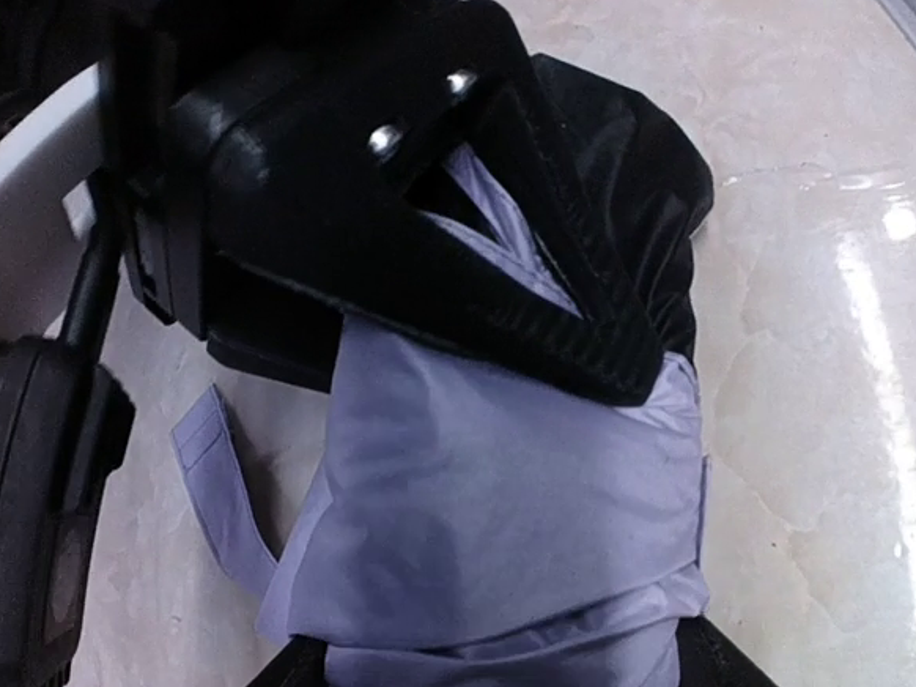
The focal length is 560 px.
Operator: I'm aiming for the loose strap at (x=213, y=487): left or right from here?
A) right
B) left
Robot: B
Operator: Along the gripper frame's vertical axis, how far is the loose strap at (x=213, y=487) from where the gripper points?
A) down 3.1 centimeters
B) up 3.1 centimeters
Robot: A
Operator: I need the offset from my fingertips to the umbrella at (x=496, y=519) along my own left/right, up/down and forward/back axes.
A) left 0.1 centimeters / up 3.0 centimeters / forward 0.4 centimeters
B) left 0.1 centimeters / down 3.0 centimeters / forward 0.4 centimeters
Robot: A
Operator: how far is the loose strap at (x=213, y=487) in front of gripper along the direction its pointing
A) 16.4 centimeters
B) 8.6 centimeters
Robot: B
